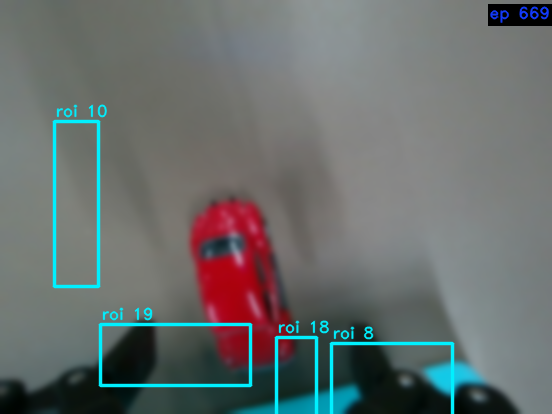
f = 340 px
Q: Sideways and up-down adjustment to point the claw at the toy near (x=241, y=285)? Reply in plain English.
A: Move 0.8 cm left and 1.8 cm up.
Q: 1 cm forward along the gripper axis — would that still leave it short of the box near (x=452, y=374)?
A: Yes
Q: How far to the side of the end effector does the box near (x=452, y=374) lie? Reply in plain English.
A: 11.2 cm right or so.
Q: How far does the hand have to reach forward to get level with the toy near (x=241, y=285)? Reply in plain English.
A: 1.3 cm from the fingertips.
